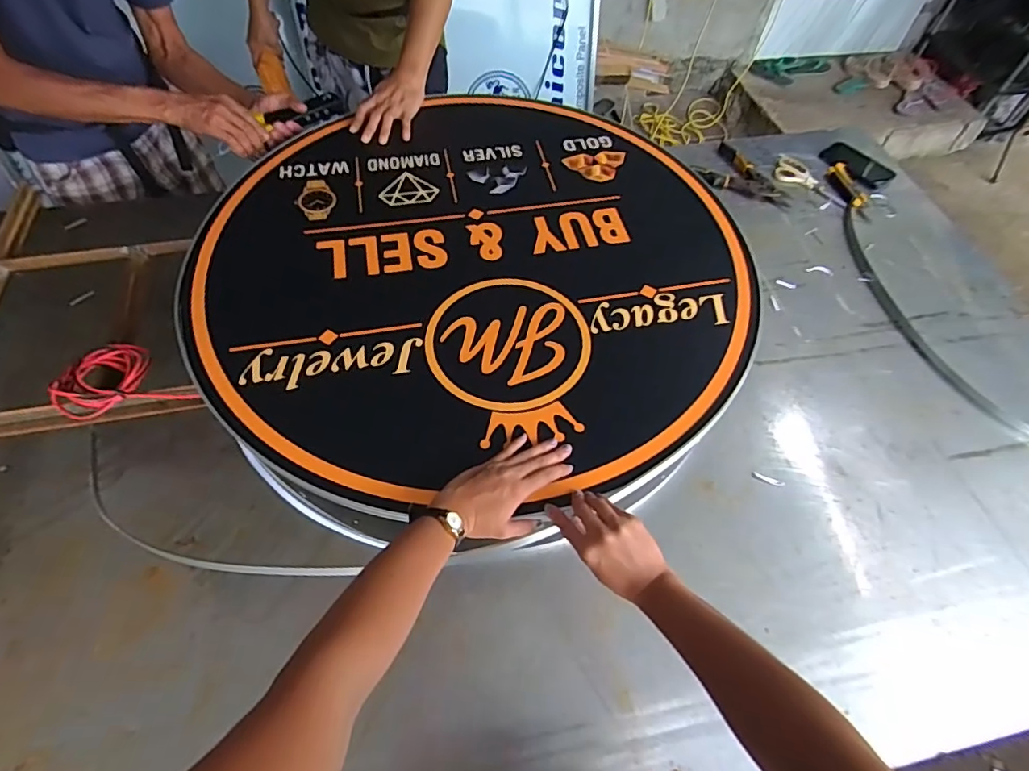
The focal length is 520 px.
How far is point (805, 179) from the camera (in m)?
1.241
